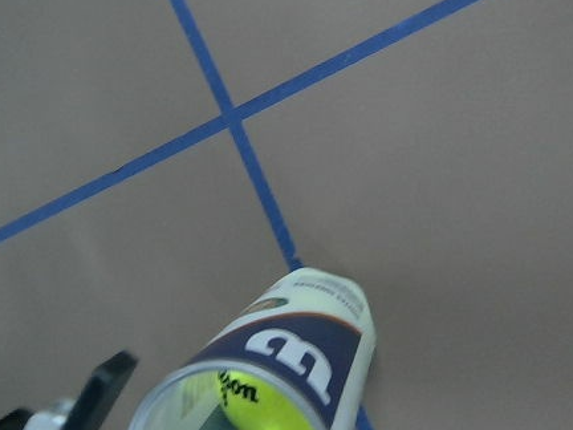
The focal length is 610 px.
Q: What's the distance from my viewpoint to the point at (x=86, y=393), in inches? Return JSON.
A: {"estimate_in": 8.0}
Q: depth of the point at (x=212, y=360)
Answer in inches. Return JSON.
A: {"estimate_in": 9.3}
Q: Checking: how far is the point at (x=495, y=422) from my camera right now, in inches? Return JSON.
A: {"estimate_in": 15.7}
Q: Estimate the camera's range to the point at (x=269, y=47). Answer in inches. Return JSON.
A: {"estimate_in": 15.9}
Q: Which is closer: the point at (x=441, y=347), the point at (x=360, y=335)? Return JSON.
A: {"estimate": "point at (x=360, y=335)"}
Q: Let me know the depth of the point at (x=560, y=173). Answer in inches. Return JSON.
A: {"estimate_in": 14.8}
